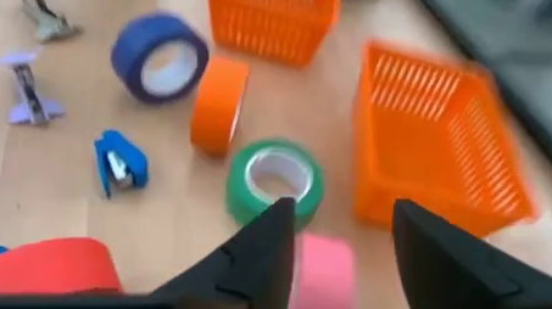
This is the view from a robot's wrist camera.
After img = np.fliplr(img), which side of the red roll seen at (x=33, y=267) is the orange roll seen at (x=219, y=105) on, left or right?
left
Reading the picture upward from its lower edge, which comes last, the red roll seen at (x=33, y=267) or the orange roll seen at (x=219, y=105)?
the orange roll
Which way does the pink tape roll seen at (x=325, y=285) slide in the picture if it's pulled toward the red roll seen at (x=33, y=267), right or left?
left
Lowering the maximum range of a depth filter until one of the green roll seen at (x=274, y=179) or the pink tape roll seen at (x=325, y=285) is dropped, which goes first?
the green roll
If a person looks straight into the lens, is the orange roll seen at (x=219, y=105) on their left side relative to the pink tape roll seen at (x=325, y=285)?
no
